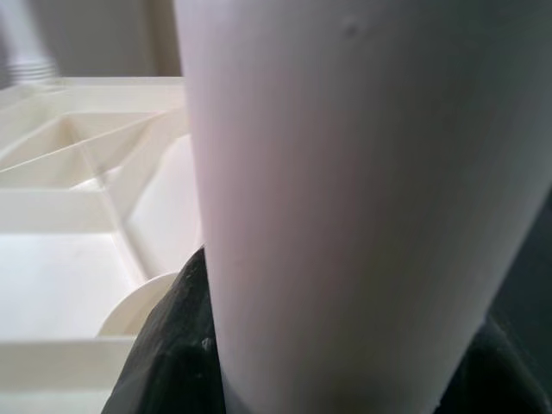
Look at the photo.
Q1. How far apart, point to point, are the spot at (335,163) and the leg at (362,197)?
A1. I'd say 6 mm.

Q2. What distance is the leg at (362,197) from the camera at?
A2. 44 mm.

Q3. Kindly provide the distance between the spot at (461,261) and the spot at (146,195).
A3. They're about 210 mm apart.

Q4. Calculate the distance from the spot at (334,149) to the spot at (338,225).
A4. About 11 mm apart.

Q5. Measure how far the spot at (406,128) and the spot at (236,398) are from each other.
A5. Around 53 mm, point to point.

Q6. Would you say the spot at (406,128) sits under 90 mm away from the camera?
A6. Yes

